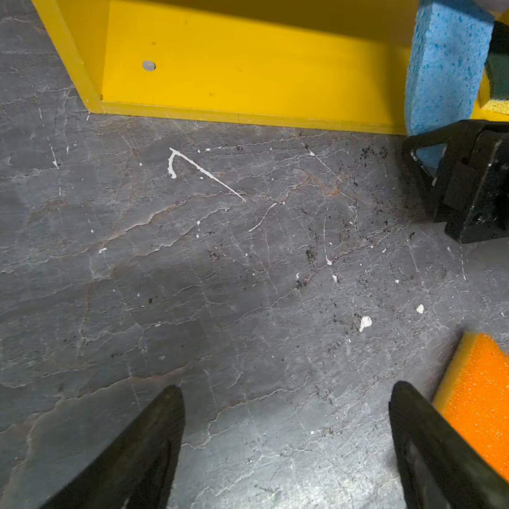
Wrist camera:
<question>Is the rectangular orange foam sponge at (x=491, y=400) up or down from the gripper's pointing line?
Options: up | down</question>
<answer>down</answer>
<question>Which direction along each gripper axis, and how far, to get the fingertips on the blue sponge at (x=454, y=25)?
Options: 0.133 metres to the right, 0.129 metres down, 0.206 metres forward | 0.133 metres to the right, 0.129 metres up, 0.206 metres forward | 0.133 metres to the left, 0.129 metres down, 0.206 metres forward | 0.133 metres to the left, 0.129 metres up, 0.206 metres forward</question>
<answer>0.133 metres to the right, 0.129 metres up, 0.206 metres forward</answer>
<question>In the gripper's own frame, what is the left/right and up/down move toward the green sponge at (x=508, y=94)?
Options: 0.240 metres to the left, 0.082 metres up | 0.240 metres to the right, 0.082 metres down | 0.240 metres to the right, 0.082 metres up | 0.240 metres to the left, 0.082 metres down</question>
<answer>0.240 metres to the right, 0.082 metres up</answer>
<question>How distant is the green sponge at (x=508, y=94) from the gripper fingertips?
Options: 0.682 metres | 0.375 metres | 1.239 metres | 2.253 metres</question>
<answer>0.375 metres</answer>
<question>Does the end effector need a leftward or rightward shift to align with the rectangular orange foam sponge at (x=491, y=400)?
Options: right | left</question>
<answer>right</answer>
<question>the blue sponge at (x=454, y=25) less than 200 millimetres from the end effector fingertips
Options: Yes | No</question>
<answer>No</answer>
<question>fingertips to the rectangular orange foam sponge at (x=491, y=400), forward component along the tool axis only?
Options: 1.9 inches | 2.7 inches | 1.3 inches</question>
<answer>2.7 inches</answer>
